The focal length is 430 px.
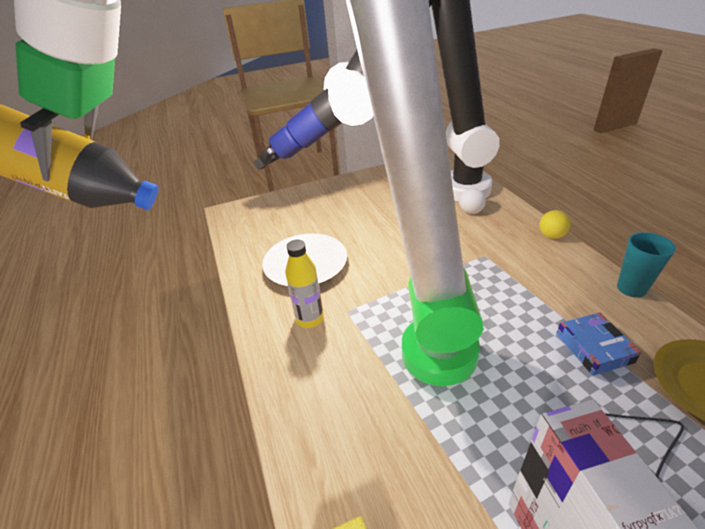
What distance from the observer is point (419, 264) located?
1.697 ft

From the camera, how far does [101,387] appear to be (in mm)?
1439

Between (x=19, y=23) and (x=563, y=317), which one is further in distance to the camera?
(x=563, y=317)

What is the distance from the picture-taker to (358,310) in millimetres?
756

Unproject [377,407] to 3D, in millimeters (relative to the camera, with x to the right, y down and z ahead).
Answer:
(35, 202, 605)

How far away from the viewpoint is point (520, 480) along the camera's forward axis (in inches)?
17.72

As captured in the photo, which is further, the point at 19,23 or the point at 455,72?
the point at 455,72

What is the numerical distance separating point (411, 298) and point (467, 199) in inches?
16.25

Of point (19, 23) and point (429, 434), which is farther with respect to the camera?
point (429, 434)

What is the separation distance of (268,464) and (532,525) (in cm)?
31.5

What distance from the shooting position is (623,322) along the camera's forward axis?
0.69m

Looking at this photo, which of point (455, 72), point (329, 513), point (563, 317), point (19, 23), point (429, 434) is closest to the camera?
point (19, 23)

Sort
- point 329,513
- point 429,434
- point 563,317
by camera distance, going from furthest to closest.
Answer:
point 563,317 → point 429,434 → point 329,513

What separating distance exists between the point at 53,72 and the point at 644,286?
83.9 cm

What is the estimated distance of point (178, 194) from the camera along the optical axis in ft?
8.06

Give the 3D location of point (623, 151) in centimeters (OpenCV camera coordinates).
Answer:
(156.1, -65.2, 247.4)

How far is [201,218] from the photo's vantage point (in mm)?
2237

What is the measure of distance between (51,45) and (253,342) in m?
0.49

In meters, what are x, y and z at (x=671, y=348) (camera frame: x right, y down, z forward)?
(0.468, 0.123, 0.630)

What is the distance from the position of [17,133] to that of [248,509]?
1022mm

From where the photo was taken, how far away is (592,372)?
0.62 meters

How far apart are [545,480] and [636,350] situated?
1.075 ft

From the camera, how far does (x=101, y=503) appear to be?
114.2 centimetres
